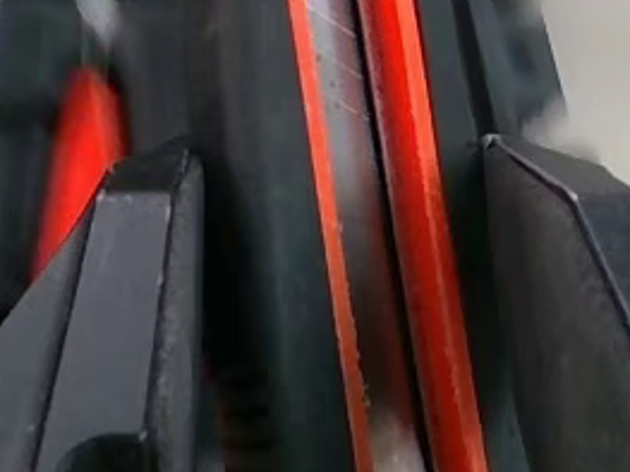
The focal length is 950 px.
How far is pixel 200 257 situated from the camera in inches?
3.47

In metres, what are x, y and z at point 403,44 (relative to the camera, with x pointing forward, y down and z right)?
(0.099, -0.020, 0.009)

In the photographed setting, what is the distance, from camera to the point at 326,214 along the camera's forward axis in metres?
0.089

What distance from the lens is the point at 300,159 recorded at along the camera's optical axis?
0.289 feet

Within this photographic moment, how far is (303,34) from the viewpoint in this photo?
0.307 ft

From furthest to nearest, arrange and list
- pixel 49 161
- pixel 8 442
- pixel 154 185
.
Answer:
pixel 49 161
pixel 154 185
pixel 8 442

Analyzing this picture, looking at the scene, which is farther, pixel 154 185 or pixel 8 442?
pixel 154 185

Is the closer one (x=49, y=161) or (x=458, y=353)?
(x=458, y=353)

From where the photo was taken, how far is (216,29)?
0.297ft

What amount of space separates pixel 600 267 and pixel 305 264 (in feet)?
0.085

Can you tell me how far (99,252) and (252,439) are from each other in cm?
2.3

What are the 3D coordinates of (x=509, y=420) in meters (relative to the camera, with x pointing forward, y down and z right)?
(0.093, 0.017, 0.018)

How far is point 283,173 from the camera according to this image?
8.7 cm

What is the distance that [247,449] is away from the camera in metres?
0.085

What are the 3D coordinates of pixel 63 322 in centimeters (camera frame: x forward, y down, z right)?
(6.7, 0.6, -1.8)

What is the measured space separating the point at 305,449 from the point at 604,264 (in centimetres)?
2.9

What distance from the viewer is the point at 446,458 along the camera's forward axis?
93 millimetres

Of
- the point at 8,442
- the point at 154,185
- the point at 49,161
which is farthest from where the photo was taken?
the point at 49,161

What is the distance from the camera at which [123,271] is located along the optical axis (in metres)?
0.070

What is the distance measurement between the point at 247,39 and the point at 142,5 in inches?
2.95

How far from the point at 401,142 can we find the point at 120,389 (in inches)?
1.81

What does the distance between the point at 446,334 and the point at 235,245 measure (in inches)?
0.87

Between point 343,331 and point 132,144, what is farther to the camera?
point 132,144
